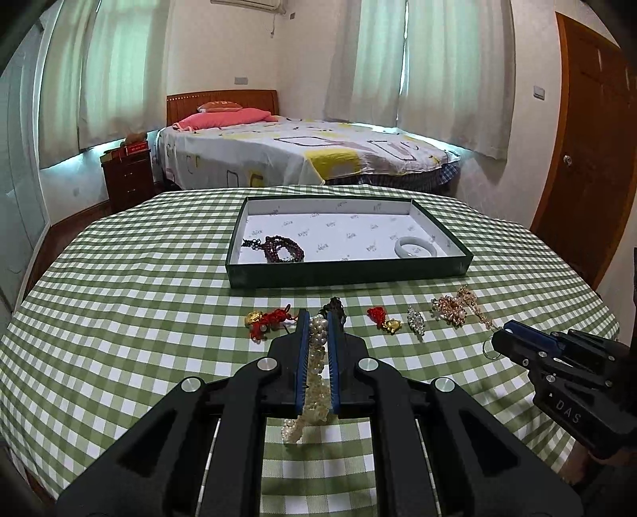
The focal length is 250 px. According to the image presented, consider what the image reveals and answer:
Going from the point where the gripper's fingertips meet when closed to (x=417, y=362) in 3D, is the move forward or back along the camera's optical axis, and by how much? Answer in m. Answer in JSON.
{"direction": "forward", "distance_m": 0.070}

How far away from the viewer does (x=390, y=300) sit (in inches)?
10.65

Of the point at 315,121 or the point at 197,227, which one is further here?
the point at 315,121

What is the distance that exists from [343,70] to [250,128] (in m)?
1.111

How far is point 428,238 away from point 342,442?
13.99 inches

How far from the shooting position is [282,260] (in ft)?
1.050

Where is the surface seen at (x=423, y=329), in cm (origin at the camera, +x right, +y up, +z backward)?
(11.0, -7.7, -23.3)

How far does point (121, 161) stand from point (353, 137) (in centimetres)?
177.2

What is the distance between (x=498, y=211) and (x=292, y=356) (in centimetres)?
191.3

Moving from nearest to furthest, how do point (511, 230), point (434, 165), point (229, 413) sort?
point (229, 413)
point (511, 230)
point (434, 165)

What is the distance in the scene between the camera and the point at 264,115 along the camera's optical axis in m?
2.018

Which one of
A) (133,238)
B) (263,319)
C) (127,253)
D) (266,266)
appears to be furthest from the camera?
(133,238)

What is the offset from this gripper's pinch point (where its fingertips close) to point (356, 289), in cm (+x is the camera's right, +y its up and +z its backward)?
(4.5, -0.4, -15.3)

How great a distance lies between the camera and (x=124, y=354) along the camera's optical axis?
17.1 cm

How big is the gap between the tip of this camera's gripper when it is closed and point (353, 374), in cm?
5.6

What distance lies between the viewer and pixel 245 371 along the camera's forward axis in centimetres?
7.3

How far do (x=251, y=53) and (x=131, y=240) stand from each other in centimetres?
284.9

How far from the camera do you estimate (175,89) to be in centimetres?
167.1

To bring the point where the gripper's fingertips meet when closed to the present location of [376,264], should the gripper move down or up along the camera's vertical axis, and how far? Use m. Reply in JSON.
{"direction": "up", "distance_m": 0.026}

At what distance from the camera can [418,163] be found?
1.107m

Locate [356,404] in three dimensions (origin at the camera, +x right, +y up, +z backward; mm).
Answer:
(12, -45, -65)

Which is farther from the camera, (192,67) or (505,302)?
(192,67)

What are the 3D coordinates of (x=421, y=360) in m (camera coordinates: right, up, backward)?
(0.096, -0.098, -0.201)

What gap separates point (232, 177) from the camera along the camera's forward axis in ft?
2.905

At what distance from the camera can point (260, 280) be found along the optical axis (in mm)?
266

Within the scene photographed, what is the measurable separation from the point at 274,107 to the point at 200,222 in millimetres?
2775
